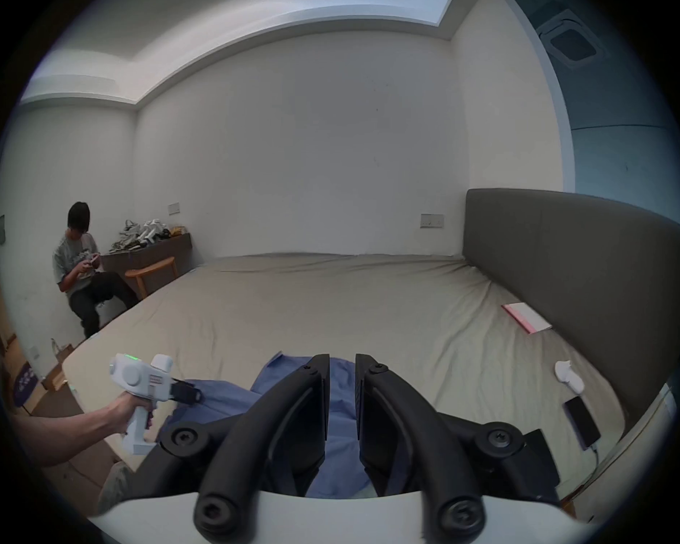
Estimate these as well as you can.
### I want to know how far the spot at (497, 322) is from the camera. I need it in m. Return JSON.
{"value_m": 0.655}

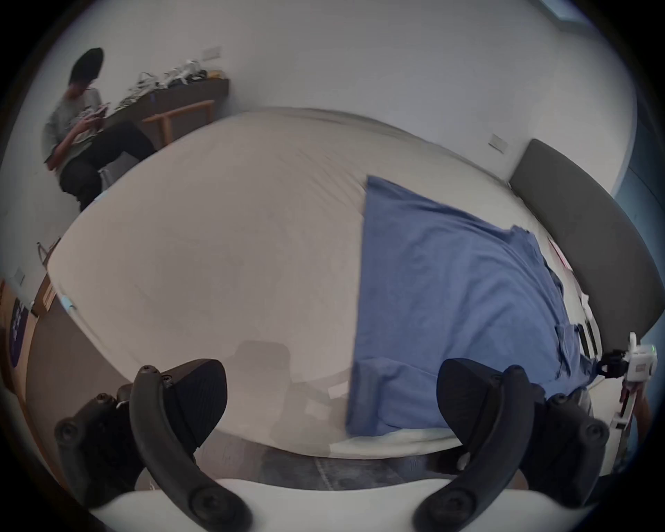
### I want to know how far the spot at (445, 123) is from the camera. I need it in m. Return JSON.
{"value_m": 0.946}

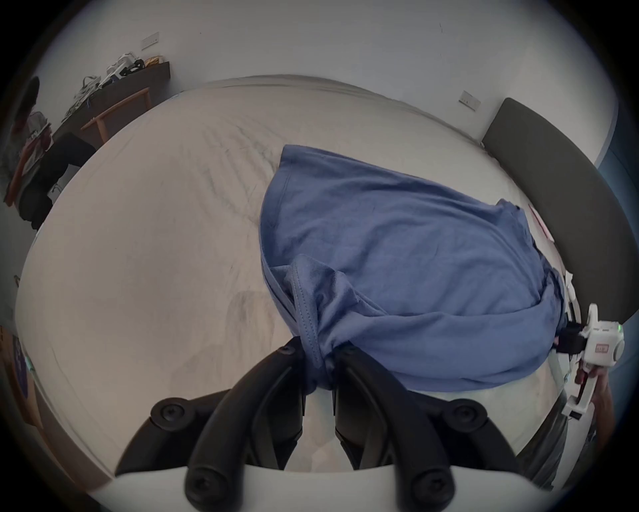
### I want to know how far the spot at (473, 187) is from the camera. I need it in m. Return JSON.
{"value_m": 0.348}

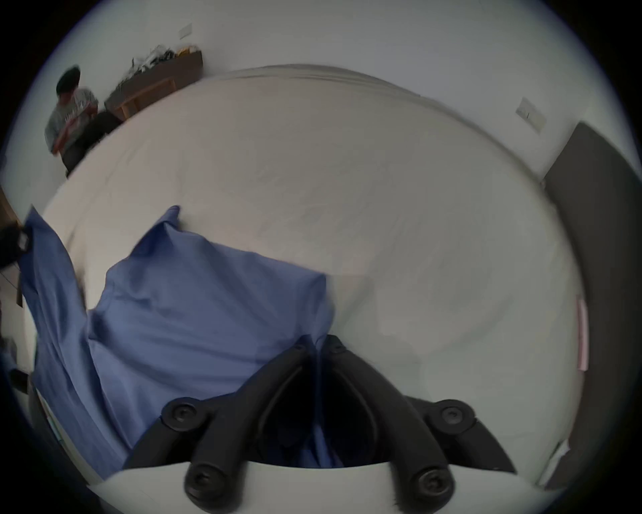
### I want to know how far the spot at (290, 166) is from the camera. I need it in m. Return JSON.
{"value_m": 0.193}

